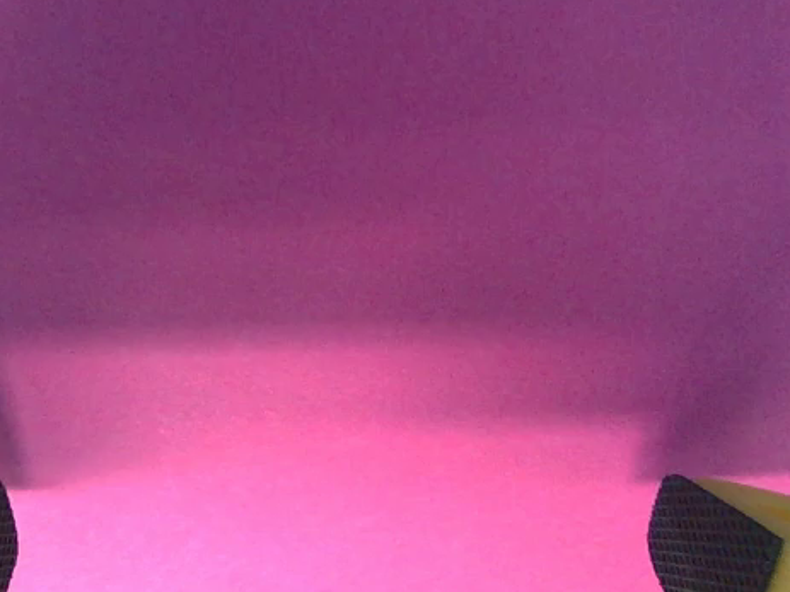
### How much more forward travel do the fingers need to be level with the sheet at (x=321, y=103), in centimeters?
1.4 cm

